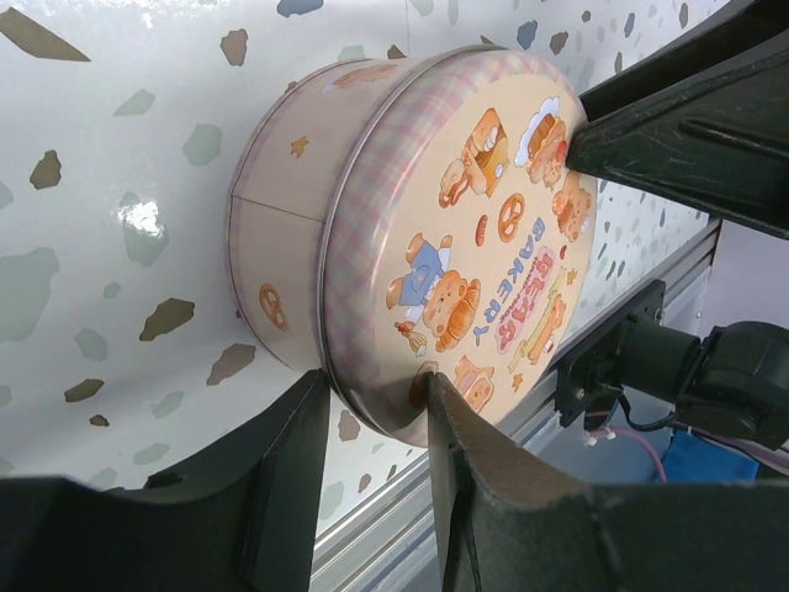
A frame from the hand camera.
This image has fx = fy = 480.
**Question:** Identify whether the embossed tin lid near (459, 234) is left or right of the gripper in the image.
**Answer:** That's right.

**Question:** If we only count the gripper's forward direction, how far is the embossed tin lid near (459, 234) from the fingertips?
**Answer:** Something like 0.9 in.

